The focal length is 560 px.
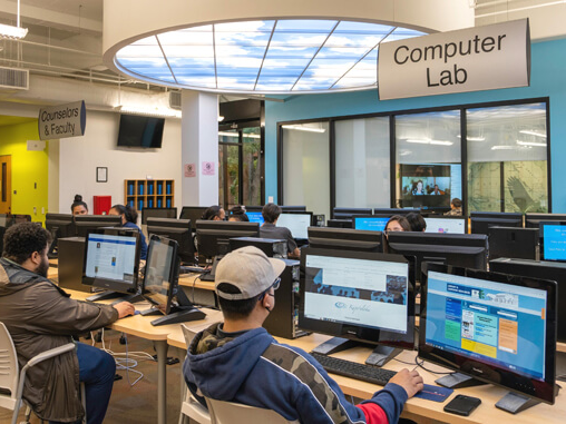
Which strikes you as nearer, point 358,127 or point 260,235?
point 260,235

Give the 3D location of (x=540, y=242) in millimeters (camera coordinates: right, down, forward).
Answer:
(2321, 271, 5188)

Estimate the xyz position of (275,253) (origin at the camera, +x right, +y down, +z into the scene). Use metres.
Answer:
(-0.05, 0.27, 3.63)

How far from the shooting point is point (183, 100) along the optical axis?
9.68 m

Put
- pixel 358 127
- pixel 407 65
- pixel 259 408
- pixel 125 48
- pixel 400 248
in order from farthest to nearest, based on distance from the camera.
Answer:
pixel 358 127, pixel 125 48, pixel 407 65, pixel 400 248, pixel 259 408

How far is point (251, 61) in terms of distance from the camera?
23.0 ft

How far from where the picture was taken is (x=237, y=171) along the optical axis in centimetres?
1410

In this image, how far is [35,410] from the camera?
2.98 meters

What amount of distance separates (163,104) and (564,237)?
845cm

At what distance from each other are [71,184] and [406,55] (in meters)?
8.80

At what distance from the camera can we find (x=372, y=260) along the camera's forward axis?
2675 mm

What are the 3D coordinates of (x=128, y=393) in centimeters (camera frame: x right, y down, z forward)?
(-124, 146, 444)

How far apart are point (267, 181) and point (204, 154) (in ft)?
10.0

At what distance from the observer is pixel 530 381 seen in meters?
2.07

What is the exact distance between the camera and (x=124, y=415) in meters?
3.99

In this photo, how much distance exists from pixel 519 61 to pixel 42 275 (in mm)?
3704

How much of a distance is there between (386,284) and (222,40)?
13.8ft

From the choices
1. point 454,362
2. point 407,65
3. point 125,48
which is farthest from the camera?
point 125,48

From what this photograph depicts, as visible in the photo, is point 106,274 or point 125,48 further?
point 125,48

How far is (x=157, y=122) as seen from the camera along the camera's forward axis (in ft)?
42.4

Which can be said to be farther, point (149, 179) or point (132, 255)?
point (149, 179)

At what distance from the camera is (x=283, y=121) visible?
1214 centimetres

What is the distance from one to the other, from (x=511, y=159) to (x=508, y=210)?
824mm
